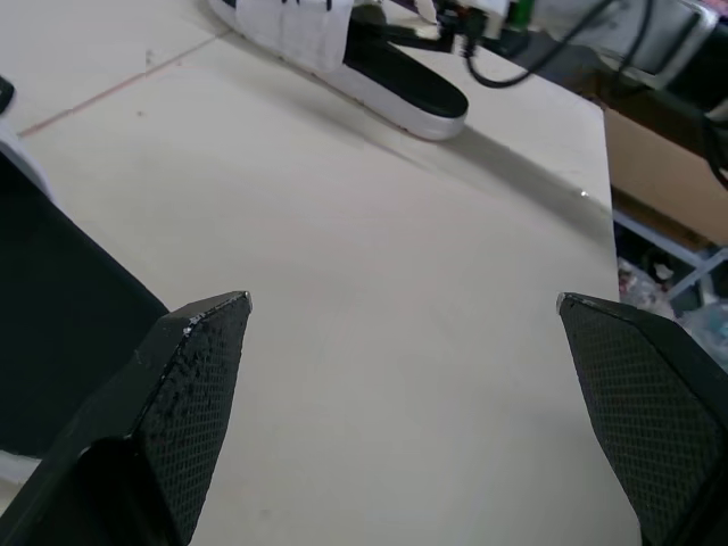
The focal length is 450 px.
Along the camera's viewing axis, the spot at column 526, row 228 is 35.9 cm out.
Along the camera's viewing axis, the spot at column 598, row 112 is 60.3 cm out.
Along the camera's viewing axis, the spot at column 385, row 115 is 37.6 cm out.
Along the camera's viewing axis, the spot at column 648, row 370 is 7.0 cm out.
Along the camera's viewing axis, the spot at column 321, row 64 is 35.8 cm out.
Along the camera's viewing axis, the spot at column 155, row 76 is 31.8 cm out.
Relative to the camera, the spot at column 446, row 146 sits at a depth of 39.9 cm.
